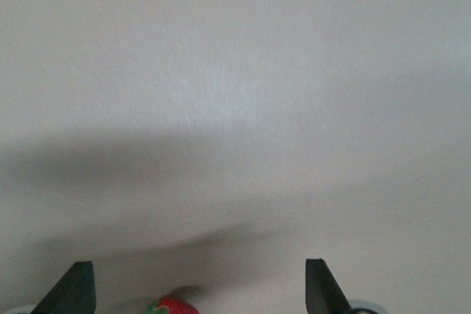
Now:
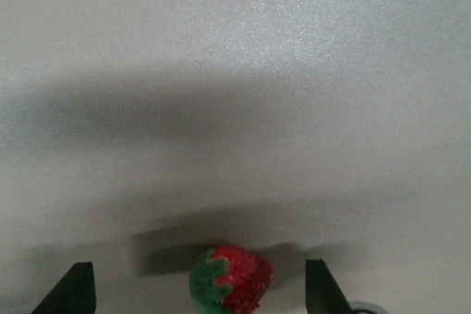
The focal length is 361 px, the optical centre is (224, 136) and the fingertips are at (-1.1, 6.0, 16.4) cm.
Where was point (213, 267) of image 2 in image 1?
out of view
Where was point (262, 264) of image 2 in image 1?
[192, 311]
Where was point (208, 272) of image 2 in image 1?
out of view
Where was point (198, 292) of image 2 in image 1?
out of view
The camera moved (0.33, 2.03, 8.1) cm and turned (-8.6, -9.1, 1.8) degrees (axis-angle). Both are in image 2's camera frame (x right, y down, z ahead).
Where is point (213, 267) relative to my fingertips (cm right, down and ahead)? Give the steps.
Match in image 1: out of view, so can't triangulate
Depth by eye ≈ 14.5 cm
Right of the camera = (x - centre x) * depth / focal length = (213 - 224) * 14.5 / 361 = -0.4 cm
Down from the camera = (y - centre y) * depth / focal length = (267 - 136) * 14.5 / 361 = 5.3 cm
Offset = (right, down, depth) - fingertips = (-0.4, 5.3, 14.5) - (-1.1, 6.0, 16.4) = (0.7, -0.7, -1.9) cm
Between the fingers? yes
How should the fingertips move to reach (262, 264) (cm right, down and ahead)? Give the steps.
Match in image 1: (192, 311)
Lens distortion: small, but the parallax is too slight for a reliable depth
Depth by eye ≈ 15.3 cm
Right of the camera = (x - centre x) * depth / focal length = (262 - 224) * 15.3 / 361 = 1.6 cm
Down from the camera = (y - centre y) * depth / focal length = (264 - 136) * 15.3 / 361 = 5.4 cm
Offset = (right, down, depth) - fingertips = (1.6, 5.4, 15.3) - (-1.1, 6.0, 16.4) = (2.7, -0.6, -1.1) cm
Between the fingers? maybe
